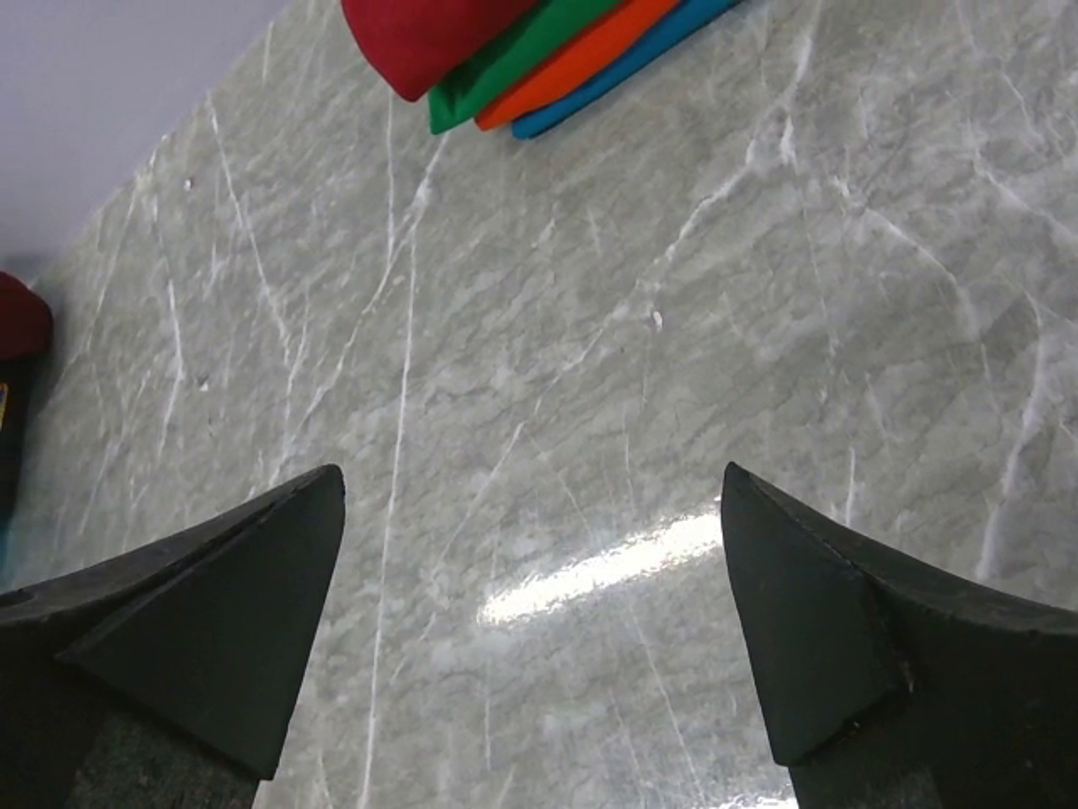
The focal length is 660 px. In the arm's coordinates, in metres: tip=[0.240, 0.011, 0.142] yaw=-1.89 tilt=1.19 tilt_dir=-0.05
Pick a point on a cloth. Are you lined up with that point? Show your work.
Cloth: at (551, 24)
Spot straight below the gripper: (737, 515)
Offset right in the picture ≈ -0.054 m
Offset up in the picture ≈ 0.218 m
Picture right, in the arm's axes = (cos(yaw), sin(yaw)) = (cos(-1.89), sin(-1.89)) = (-0.314, -0.949)
Picture up, in the arm's axes = (-sin(yaw), cos(yaw)) = (0.949, -0.314)
Move = offset right × picture right + offset up × picture up = -0.054 × (-0.314, -0.949) + 0.218 × (0.949, -0.314) = (0.224, -0.017) m
New position = tip + move = (0.240, 0.011) + (0.224, -0.017) = (0.464, -0.006) m
Distance to move = √(0.224² + (-0.017)²) = 0.225 m
Lined up (within 0.02 m)? 0.225 ≥ 0.02, so no
